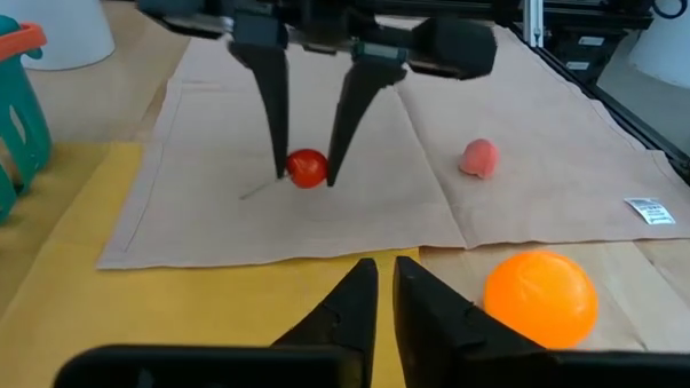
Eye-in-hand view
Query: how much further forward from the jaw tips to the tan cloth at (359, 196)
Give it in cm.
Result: 16.6
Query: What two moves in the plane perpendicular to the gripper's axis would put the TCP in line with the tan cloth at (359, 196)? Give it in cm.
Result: left 0.4 and down 2.9
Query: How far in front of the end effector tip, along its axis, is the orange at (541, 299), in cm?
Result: 5.6
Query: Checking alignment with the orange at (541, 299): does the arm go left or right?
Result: right
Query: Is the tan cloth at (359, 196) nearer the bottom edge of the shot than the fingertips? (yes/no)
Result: no
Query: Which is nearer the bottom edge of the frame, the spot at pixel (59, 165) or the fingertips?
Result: the fingertips
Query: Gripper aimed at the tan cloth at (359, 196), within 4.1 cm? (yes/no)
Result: yes
